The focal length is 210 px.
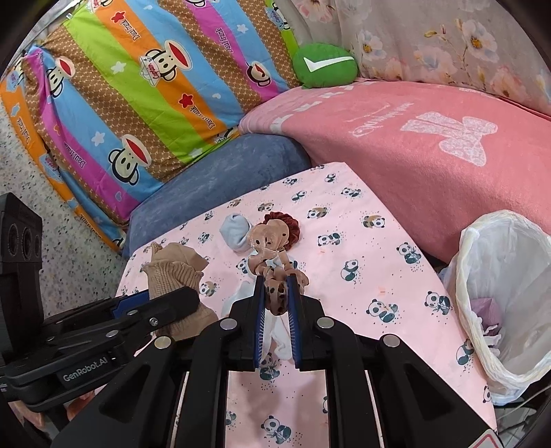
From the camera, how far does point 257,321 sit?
0.081m

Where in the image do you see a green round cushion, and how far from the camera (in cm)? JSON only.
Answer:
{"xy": [324, 65], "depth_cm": 85.2}

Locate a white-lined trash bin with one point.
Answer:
(506,286)

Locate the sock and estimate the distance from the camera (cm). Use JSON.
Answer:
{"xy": [172, 272], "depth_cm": 13.6}

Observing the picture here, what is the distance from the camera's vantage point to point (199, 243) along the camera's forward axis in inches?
17.10

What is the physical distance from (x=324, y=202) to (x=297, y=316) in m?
0.317

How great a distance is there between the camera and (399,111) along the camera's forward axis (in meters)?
0.447

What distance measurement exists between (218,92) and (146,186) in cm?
53.8

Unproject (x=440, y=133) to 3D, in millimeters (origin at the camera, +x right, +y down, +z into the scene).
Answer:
(345, -208, 316)

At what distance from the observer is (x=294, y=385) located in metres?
0.188

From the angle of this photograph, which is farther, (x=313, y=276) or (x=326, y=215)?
(x=326, y=215)

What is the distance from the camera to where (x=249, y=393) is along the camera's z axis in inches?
7.70

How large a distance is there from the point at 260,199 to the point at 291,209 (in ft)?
0.307

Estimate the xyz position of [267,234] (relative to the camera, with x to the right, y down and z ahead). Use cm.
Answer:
(-0.6, 0.2, 14.1)

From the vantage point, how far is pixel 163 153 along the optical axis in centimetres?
80.5

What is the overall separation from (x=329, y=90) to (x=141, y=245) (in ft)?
3.263

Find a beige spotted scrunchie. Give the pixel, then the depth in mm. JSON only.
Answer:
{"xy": [267, 241], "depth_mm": 141}

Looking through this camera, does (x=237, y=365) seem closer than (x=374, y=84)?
Yes

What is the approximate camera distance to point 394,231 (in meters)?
0.275

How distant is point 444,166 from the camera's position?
0.272m

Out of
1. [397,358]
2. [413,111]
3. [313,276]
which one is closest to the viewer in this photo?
[397,358]
